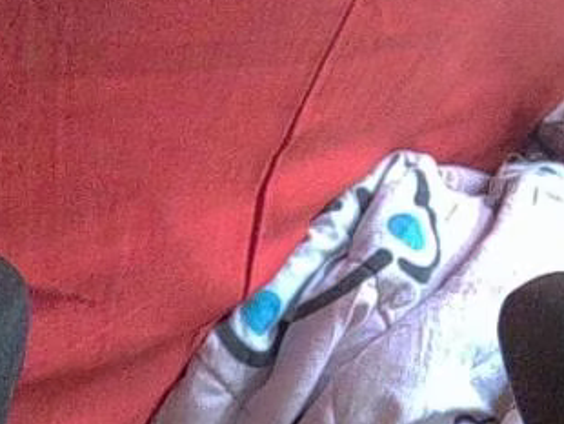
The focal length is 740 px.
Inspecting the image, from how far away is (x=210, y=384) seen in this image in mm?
385

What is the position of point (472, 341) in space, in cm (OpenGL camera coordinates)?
(10.5, -7.3, -41.7)

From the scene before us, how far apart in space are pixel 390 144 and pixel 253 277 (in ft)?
0.534

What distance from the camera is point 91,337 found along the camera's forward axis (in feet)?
0.706

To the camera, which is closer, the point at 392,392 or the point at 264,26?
the point at 264,26

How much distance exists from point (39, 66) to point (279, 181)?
0.148 metres

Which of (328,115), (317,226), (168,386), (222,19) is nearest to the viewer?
(222,19)

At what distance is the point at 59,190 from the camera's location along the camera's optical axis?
16.6cm

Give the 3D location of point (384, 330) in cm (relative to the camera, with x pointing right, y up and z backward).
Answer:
(5.5, -6.6, -40.7)

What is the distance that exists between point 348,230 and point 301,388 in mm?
99

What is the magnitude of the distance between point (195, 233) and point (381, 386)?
0.623 feet

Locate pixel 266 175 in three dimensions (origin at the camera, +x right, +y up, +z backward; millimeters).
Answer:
(-6, 13, -267)

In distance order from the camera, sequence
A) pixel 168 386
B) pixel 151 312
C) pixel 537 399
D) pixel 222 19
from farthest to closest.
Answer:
pixel 168 386, pixel 151 312, pixel 222 19, pixel 537 399

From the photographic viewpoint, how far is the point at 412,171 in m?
0.487

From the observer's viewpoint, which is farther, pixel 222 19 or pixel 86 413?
pixel 86 413

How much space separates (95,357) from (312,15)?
0.402 feet

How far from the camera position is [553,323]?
9.2 cm

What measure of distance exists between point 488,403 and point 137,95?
308mm

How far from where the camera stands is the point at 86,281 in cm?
19.5

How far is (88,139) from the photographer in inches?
6.49

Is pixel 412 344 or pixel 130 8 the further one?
pixel 412 344

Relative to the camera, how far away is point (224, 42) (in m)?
0.186

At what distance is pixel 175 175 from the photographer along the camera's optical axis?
8.14 inches
